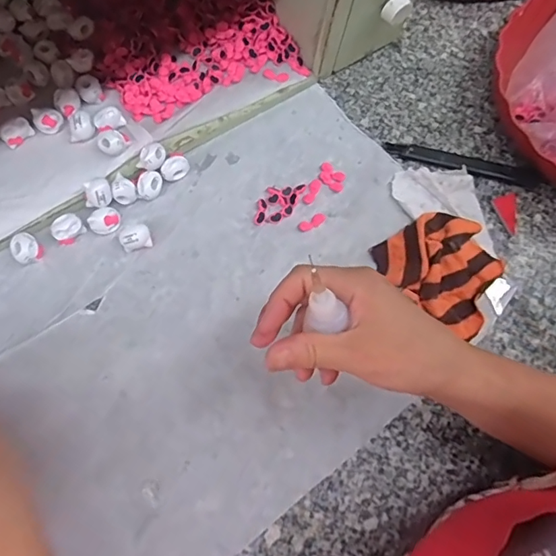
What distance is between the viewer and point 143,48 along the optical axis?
43.4 centimetres

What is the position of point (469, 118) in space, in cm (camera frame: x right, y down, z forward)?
(18.8, -15.8, 48.9)

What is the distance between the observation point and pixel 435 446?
1.315 feet

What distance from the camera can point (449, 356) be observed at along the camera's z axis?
0.974ft

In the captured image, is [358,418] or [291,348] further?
[358,418]

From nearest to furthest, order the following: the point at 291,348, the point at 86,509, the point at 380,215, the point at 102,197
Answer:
the point at 291,348
the point at 86,509
the point at 102,197
the point at 380,215

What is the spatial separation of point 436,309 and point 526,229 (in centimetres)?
12.4

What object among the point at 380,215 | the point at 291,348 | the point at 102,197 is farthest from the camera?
the point at 380,215

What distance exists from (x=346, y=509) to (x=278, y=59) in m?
0.383

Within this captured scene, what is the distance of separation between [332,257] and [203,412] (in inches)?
6.40

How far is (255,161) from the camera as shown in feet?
1.473

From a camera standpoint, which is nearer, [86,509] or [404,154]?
[86,509]

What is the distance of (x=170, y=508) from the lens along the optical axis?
367 mm

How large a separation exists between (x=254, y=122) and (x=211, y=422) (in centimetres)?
26.7

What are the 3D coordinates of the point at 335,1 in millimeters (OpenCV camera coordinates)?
(46, -223, 379)

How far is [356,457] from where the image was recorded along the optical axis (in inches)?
15.43

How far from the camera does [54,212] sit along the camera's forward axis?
405 millimetres

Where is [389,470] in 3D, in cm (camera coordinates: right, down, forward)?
(7.9, 13.7, 39.3)

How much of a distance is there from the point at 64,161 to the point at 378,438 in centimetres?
33.9

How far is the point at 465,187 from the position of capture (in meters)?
0.461

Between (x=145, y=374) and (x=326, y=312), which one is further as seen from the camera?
(x=145, y=374)

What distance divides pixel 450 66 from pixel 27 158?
0.424 m

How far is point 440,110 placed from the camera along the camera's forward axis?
489 mm
